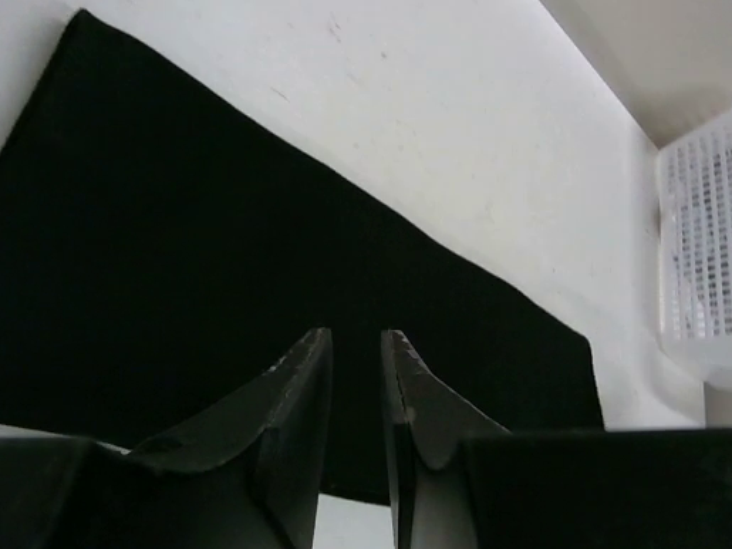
depth from camera for point (347, 305)
In centimetres, please. Just the number. Answer: 30.2
Distance from point (680, 137) to point (326, 47) (centimetres)? Just the number. Answer: 58.0
For this image, determine the depth of point (680, 137). In centimetres, please. Just the number. Answer: 71.1
the depth at point (326, 47) (centimetres)? Just the number. Answer: 32.5
Can you tell how far point (22, 471) is from the camera (centimetres)? Just the number. Answer: 3.3
Find the distance between point (493, 403) and the camera. In centimetres, please. Just the number. Answer: 38.3
